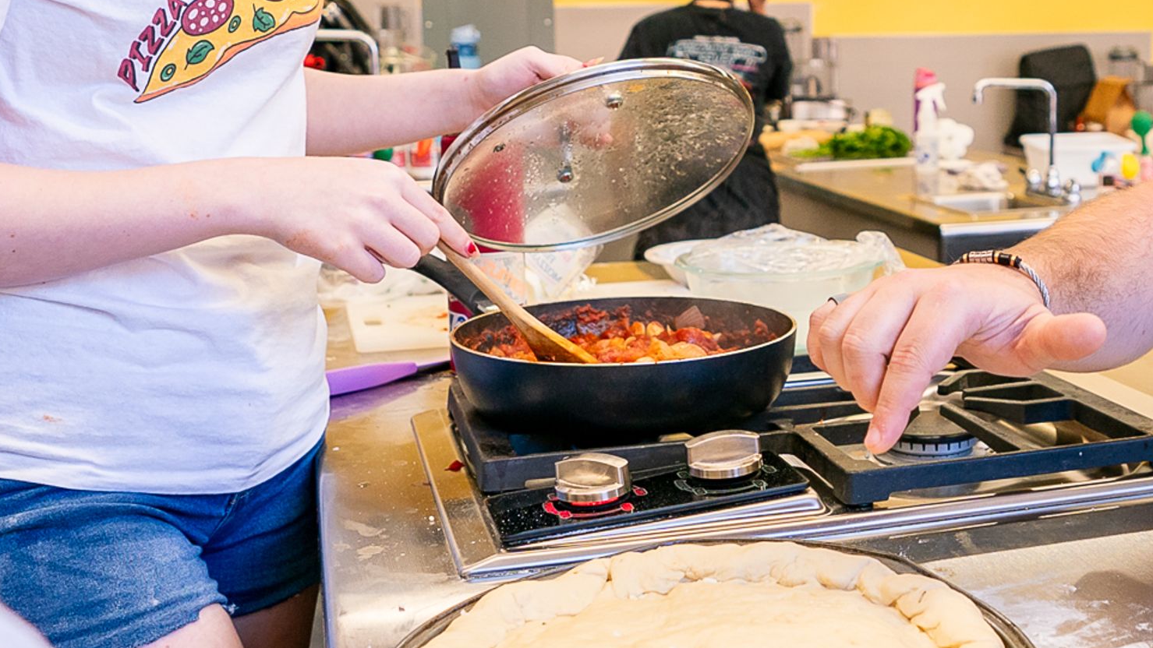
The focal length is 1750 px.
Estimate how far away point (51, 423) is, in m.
1.196
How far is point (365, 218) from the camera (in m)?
1.156
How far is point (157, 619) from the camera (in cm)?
115.2
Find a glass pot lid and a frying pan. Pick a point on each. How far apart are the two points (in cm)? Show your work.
Glass pot lid: pixel (595, 154), depth ~ 144.8 cm
Frying pan: pixel (623, 382), depth ~ 124.7 cm
Difference in the image plane ~ 17.3 cm
Depth difference = 144.8 - 124.7 = 20.1 cm
Total distance = sqrt(difference in the image plane**2 + depth difference**2) = sqrt(17.3**2 + 20.1**2) = 26.5 cm
